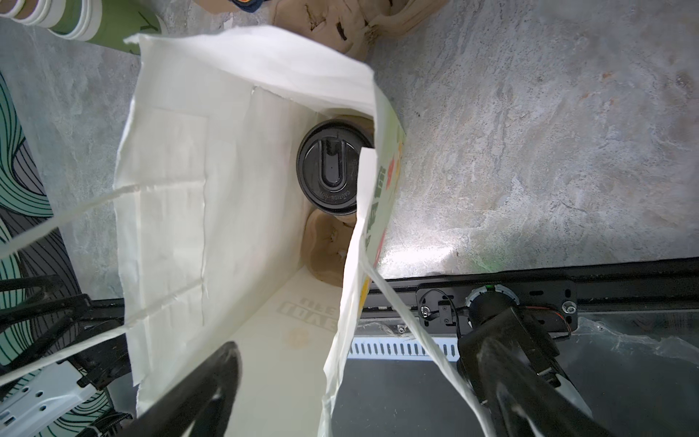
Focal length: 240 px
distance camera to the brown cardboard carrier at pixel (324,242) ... 0.369 m
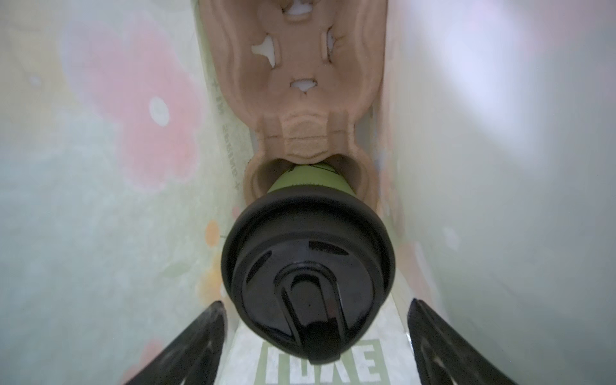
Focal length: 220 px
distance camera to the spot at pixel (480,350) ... 0.100 m
